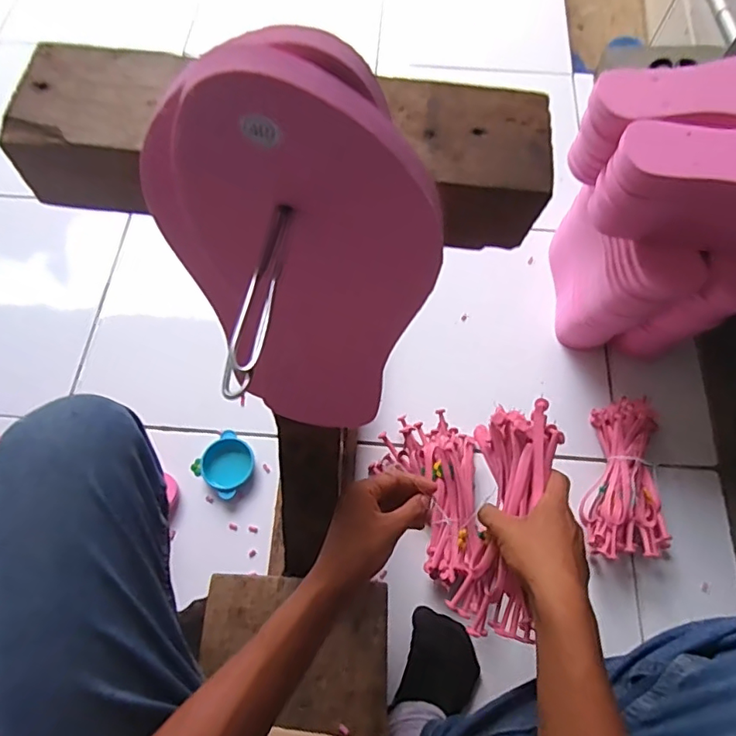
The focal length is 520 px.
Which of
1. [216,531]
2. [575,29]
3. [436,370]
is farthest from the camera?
[575,29]

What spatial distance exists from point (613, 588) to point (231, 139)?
708mm

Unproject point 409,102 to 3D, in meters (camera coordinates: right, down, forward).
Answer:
(0.017, -0.109, 0.214)

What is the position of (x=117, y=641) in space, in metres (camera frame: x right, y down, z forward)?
(-0.177, 0.193, 0.369)

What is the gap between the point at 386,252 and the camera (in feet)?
0.673

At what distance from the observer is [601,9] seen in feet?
4.354

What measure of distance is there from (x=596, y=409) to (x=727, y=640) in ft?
1.319

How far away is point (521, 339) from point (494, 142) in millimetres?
630

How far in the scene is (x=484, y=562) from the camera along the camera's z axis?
0.479 metres

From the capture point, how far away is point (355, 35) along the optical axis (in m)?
1.083

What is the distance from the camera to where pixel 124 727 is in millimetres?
355

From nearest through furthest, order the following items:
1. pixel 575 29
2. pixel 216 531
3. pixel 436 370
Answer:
pixel 216 531 < pixel 436 370 < pixel 575 29

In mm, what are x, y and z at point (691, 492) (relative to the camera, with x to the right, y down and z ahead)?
(450, 173, 727)

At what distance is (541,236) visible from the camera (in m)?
0.906

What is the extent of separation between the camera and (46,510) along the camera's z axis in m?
0.352

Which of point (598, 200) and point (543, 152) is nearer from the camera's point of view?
point (543, 152)

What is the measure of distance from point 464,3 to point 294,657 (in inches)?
50.02

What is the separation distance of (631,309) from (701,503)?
0.300 metres

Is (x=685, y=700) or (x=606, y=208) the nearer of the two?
(x=685, y=700)

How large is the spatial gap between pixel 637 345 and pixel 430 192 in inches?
26.27

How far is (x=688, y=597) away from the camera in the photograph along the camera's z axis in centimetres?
65.8

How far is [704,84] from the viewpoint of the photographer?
1.831 feet

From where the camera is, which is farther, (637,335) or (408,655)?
(637,335)
